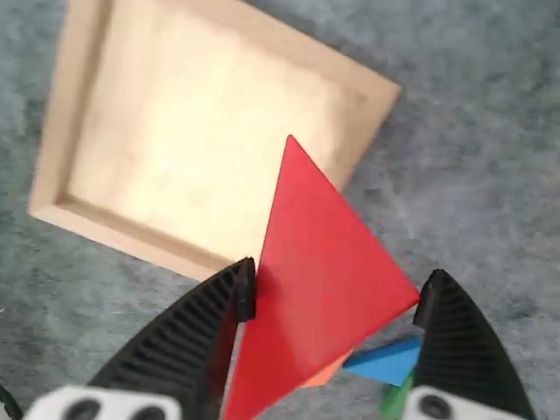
The distance between the camera and pixel (126, 400) comes out to 7.3 cm.
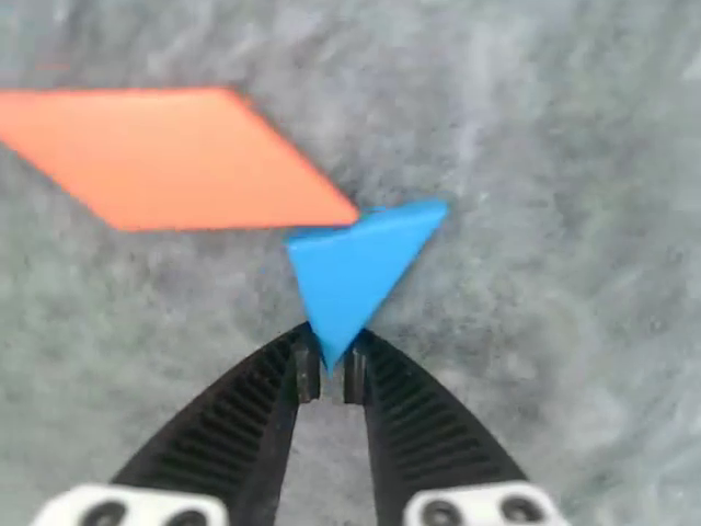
The distance between the camera and the blue triangle located at (360, 264) comes out to 10.8 cm.
